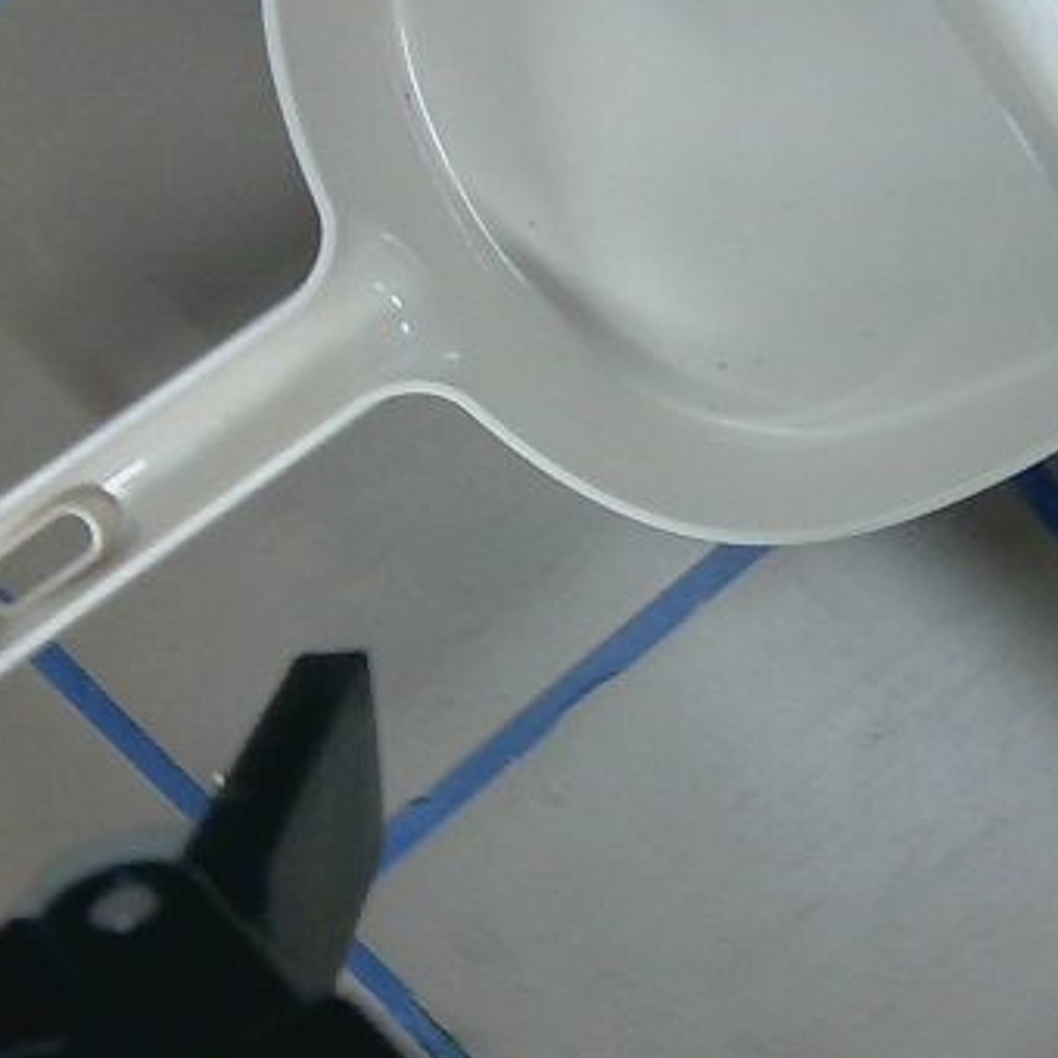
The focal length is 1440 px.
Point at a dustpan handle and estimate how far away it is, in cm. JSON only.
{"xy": [175, 462], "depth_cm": 34.3}
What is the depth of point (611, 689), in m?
0.384
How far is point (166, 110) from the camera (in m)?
0.378
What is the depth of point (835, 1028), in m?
0.388
